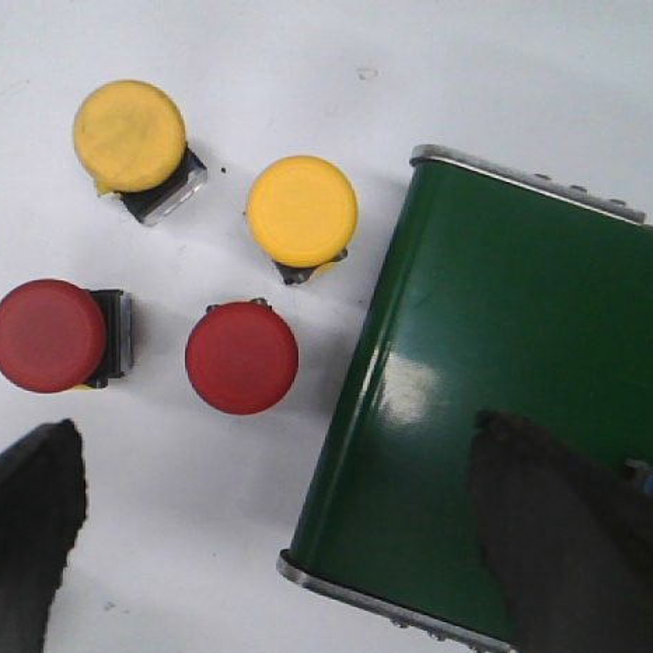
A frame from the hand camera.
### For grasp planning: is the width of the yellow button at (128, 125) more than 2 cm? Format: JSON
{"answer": true}

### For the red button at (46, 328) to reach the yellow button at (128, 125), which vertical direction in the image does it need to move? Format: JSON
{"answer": "up"}

